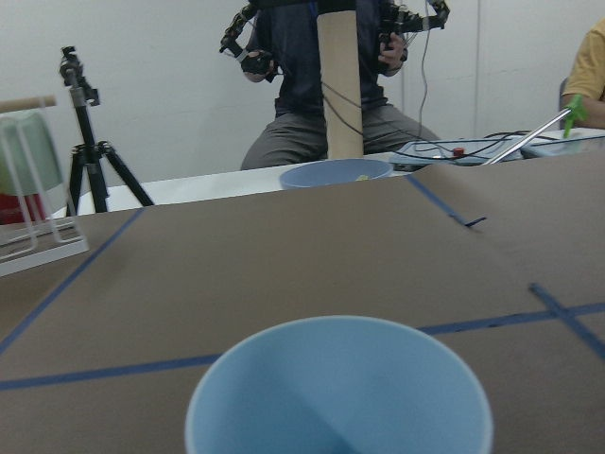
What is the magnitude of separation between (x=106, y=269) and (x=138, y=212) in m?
0.200

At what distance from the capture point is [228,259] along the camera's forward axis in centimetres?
44.3

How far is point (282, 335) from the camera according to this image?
20.5cm

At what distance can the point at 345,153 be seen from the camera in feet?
4.061

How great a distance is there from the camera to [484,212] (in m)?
0.482

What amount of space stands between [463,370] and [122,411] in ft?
0.630

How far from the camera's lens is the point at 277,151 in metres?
1.417

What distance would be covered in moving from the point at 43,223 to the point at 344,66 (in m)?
0.855

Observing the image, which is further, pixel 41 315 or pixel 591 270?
pixel 41 315

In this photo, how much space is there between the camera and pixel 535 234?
41.4cm

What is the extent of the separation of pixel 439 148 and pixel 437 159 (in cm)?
13.2

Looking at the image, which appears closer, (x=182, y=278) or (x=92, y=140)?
(x=182, y=278)

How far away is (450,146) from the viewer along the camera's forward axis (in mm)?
1153

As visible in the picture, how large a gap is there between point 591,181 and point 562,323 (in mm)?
339

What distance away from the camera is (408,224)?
47.5 centimetres

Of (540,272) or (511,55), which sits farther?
(511,55)

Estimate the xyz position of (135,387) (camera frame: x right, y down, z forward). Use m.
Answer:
(-0.104, 0.098, 0.272)

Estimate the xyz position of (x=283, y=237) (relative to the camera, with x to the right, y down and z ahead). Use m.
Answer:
(-0.022, 0.009, 0.482)

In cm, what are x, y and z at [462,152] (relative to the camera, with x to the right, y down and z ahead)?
(37.1, -17.8, 102.1)

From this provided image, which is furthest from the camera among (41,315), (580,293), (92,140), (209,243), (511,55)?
(511,55)

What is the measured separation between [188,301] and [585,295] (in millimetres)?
301

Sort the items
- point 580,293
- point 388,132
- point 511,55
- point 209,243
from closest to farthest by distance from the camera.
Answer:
point 580,293 → point 209,243 → point 388,132 → point 511,55

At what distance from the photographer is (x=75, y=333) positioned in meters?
0.342
